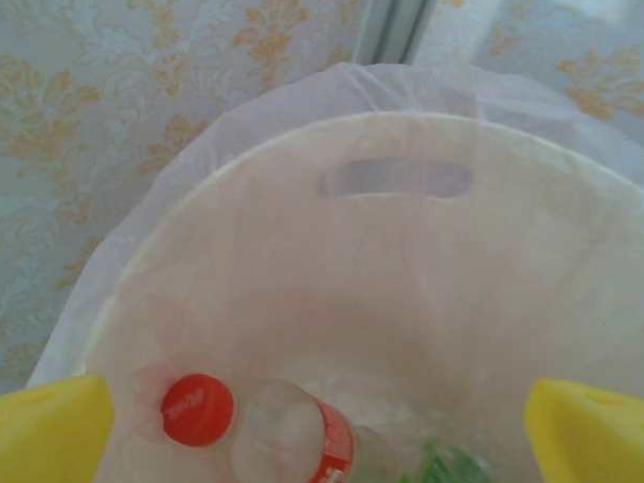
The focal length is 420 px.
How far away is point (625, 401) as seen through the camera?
0.078 meters

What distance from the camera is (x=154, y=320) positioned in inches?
5.49

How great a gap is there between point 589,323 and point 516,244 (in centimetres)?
5.7

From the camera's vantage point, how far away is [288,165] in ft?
0.570

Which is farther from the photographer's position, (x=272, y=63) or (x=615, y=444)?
(x=272, y=63)

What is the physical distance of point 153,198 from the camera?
0.135m

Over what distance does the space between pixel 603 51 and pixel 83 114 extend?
29.8 cm

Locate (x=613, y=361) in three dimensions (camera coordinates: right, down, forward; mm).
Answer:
(154, 63, 221)

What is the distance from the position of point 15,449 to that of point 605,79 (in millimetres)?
331

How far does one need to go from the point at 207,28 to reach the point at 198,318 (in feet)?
0.485

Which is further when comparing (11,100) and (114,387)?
(11,100)

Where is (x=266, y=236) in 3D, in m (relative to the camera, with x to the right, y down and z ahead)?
(-0.027, -0.002, 0.199)

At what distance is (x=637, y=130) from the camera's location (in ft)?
0.876

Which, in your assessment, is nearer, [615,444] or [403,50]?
[615,444]

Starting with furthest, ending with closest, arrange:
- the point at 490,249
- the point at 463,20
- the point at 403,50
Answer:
the point at 403,50, the point at 463,20, the point at 490,249

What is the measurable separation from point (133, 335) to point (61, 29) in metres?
0.126

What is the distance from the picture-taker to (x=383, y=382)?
36.8 cm

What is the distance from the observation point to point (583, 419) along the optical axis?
0.076 meters

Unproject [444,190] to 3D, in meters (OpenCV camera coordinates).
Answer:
(0.066, -0.028, 0.226)

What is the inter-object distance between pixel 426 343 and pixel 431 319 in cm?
2.9

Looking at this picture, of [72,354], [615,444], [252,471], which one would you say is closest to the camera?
[615,444]

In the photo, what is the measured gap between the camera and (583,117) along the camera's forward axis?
0.196 meters

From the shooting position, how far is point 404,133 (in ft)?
0.640
